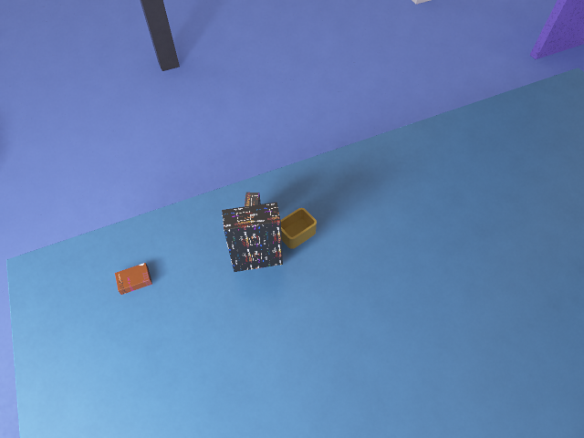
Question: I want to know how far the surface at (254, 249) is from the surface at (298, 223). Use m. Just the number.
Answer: 0.158

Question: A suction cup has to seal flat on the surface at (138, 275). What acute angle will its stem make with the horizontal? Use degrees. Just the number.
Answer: 90

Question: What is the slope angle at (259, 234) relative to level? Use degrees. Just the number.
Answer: 90

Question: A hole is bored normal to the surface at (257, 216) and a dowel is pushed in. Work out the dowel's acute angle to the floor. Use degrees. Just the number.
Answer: 90

